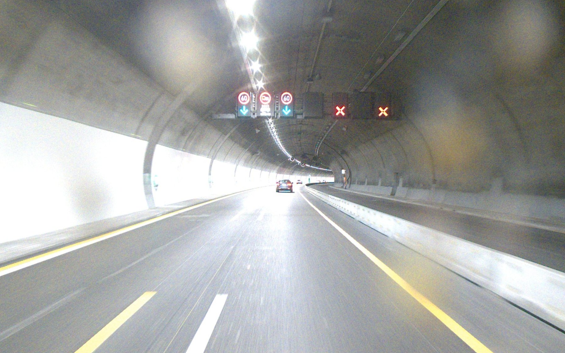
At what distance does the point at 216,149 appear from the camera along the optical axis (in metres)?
43.1

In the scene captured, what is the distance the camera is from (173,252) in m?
10.3

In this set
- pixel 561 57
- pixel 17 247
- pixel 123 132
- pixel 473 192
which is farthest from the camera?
pixel 473 192

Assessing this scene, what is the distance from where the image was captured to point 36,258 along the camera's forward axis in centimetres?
942

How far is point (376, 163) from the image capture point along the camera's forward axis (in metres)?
55.0

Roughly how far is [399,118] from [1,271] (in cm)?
2698

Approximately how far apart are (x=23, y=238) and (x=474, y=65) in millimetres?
17591

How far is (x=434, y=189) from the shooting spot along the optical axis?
110ft

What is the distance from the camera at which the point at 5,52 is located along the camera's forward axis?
1036 cm

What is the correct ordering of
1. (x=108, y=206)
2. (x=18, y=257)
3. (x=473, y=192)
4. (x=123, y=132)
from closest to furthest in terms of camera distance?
1. (x=18, y=257)
2. (x=108, y=206)
3. (x=123, y=132)
4. (x=473, y=192)

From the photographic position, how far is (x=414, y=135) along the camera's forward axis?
3603cm

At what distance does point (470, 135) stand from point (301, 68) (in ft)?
36.4

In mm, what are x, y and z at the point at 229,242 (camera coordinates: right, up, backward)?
(-1277, -1503, -11988)

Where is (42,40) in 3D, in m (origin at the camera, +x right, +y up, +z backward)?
(-5.36, 2.90, -11.21)

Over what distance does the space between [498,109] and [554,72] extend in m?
5.33

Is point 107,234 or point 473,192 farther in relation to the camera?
point 473,192

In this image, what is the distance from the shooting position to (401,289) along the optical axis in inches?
271

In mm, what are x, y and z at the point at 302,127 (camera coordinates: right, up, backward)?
(2763, 6356, -67560)

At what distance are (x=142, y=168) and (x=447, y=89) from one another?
50.3 ft

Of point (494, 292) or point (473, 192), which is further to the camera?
point (473, 192)

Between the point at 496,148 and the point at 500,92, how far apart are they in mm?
3841

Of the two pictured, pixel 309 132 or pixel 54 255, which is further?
pixel 309 132

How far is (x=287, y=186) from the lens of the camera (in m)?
55.3
